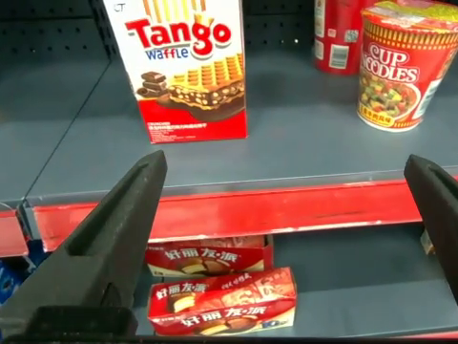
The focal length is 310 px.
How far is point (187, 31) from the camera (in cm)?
24.6
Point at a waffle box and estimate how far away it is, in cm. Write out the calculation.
Pixel: (178, 37)
Edges: (127, 72), (243, 66)
Apparent size = √((243 - 127)² + (72 - 66)²) = 116 px
Real size ≈ 9.8 cm
Depth = focal length · real size / apparent size = 310 · 9.8 / 116 = 26.2 cm
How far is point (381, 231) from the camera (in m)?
0.739
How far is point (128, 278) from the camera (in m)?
0.088
